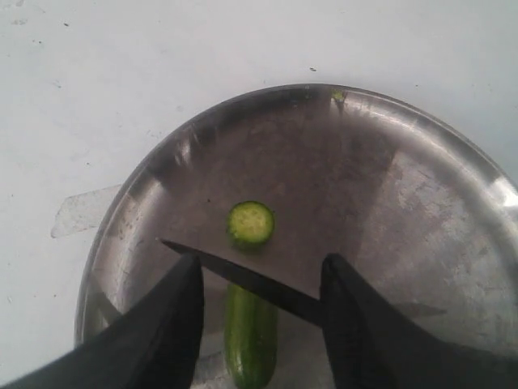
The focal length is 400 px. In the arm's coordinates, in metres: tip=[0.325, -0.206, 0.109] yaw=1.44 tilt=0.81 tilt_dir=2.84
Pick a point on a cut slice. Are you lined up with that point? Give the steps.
Cut slice: at (252, 224)
Going straight down, the gripper lands at: (236, 308)
Gap right in the image ≈ 0.009 m
Gap up in the image ≈ 0.042 m
Image right, in the arm's axes = (cos(yaw), sin(yaw)) = (cos(1.44), sin(1.44)) = (0.130, 0.991)
Image up, in the arm's axes = (-sin(yaw), cos(yaw)) = (-0.991, 0.130)
Move = gap right · image right + gap up · image up = 0.009 · (0.130, 0.991) + 0.042 · (-0.991, 0.130) = (-0.040, 0.014) m
Goal = tip + move = (0.325, -0.206) + (-0.040, 0.014) = (0.285, -0.192) m
Distance to move = √((-0.040)² + 0.014²) = 0.042 m
Lined up (within 0.02 m)? 0.042 ≥ 0.02, so no
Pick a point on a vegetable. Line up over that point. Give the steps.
Vegetable: at (252, 349)
Going straight down, the gripper lands at: (236, 308)
Gap right in the image ≈ 0.007 m
Gap up in the image ≈ -0.016 m
Image right, in the arm's axes = (cos(yaw), sin(yaw)) = (cos(1.44), sin(1.44)) = (0.130, 0.991)
Image up, in the arm's axes = (-sin(yaw), cos(yaw)) = (-0.991, 0.130)
Move = gap right · image right + gap up · image up = 0.007 · (0.130, 0.991) + (-0.016) · (-0.991, 0.130) = (0.017, 0.005) m
Goal = tip + move = (0.325, -0.206) + (0.017, 0.005) = (0.342, -0.201) m
Distance to move = √(0.017² + 0.005²) = 0.018 m
Lined up before the move (within 0.02 m)? 0.018 < 0.02, so yes
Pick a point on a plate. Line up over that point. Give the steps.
Plate: at (405, 203)
Going straight down, the gripper lands at: (236, 308)
Gap right in the image ≈ 0.104 m
Gap up in the image ≈ 0.065 m
Image right, in the arm's axes = (cos(yaw), sin(yaw)) = (cos(1.44), sin(1.44)) = (0.130, 0.991)
Image up, in the arm's axes = (-sin(yaw), cos(yaw)) = (-0.991, 0.130)
Move = gap right · image right + gap up · image up = 0.104 · (0.130, 0.991) + 0.065 · (-0.991, 0.130) = (-0.051, 0.112) m
Goal = tip + move = (0.325, -0.206) + (-0.051, 0.112) = (0.274, -0.094) m
Distance to move = √((-0.051)² + 0.112²) = 0.123 m
Lined up before the move (within 0.02 m)? 0.123 ≥ 0.02, so no
